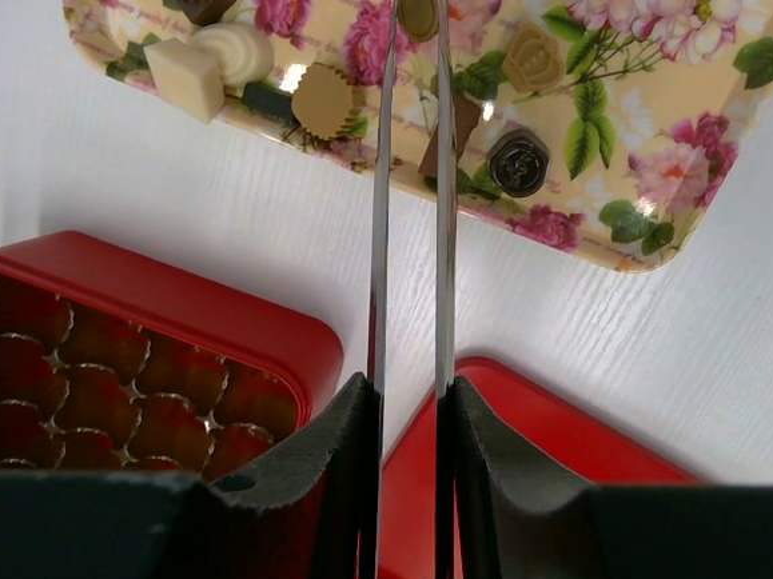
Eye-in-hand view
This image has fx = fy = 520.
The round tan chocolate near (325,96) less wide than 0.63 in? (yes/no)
no
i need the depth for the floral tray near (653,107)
Somewhere near 22 cm.
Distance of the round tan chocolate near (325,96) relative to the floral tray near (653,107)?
approx 14 cm
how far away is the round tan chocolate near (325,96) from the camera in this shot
22 cm, roughly.
